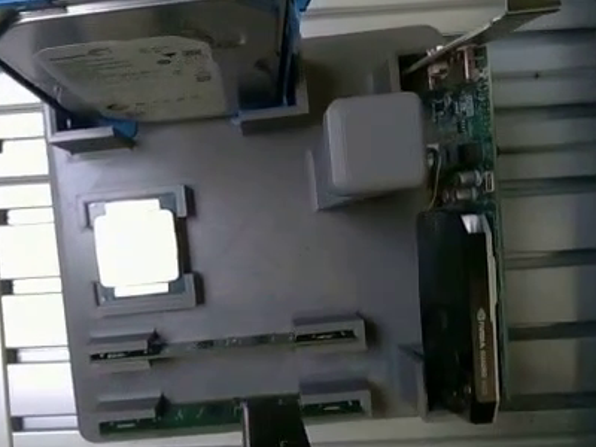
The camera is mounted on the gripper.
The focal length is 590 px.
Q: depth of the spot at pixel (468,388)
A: 257 millimetres
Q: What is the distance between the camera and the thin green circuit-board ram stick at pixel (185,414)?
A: 300 millimetres
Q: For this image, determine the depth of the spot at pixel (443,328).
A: 277 millimetres
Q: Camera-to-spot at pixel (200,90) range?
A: 260 millimetres
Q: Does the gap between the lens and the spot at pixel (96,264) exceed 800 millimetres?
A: No
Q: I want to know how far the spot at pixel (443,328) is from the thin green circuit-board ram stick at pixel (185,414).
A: 138 millimetres
